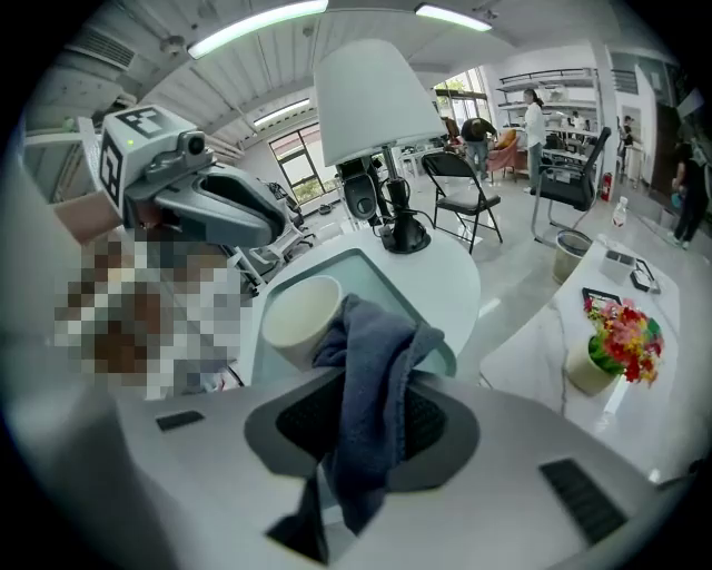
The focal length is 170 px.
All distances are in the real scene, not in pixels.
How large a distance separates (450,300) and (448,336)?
0.185 ft

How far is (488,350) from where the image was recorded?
0.665 metres

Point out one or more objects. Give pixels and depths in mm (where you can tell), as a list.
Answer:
- cloth (372, 377)
- mug (295, 315): 144 mm

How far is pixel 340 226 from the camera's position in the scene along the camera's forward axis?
300.1 centimetres

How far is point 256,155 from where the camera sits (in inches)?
128.15

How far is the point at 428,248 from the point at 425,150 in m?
3.768

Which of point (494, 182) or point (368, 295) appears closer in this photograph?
point (368, 295)

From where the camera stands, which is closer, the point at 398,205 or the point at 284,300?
the point at 284,300

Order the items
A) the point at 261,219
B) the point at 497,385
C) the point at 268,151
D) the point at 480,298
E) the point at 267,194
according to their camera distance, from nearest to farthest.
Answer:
1. the point at 261,219
2. the point at 267,194
3. the point at 480,298
4. the point at 497,385
5. the point at 268,151

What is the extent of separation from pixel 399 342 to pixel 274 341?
0.308 feet

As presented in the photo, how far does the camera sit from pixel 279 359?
22.7cm

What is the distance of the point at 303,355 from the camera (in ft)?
0.402

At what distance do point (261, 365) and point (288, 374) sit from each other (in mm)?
60

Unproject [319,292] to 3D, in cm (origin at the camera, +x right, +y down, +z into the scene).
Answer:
(-3.6, 0.9, 15.1)

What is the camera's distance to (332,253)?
43.5cm

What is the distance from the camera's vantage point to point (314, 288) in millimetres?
155

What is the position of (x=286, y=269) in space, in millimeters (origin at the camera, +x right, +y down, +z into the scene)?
(-211, -37, 463)

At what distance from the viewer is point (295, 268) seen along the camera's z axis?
1.455ft
